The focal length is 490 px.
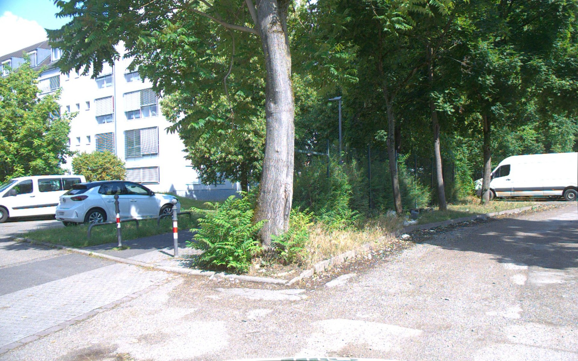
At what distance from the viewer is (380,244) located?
10515 mm

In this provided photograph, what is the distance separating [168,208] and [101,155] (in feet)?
77.6

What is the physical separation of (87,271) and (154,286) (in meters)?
1.90

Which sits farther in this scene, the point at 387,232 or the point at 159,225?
the point at 159,225

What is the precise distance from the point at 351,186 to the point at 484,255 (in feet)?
12.8

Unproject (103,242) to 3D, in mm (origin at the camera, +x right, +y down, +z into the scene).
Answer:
(-4498, 1451, 11481)

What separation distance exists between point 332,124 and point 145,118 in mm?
23425

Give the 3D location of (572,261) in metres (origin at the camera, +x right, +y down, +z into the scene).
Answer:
(4.72, 1.36, 8.22)

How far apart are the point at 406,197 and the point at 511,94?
7046mm

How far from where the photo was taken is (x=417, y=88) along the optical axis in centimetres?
1966

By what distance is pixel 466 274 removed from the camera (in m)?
7.38

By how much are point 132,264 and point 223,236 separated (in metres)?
1.99

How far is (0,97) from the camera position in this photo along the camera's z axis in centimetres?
2882

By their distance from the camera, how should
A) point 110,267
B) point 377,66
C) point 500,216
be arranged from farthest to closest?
point 500,216, point 377,66, point 110,267

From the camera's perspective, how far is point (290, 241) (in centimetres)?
758

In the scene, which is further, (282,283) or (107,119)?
(107,119)

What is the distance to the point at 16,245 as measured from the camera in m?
11.7

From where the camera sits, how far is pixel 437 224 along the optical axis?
14.1 m

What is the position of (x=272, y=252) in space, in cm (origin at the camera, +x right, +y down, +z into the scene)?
(-34, 115, 786)

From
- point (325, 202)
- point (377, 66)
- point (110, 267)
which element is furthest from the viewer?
point (377, 66)

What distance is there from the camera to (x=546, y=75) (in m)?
18.5

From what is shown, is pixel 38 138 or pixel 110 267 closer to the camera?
pixel 110 267

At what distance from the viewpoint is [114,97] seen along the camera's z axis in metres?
43.3
